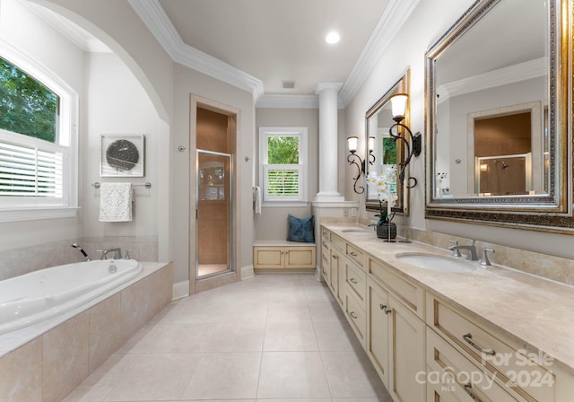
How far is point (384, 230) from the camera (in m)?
2.146
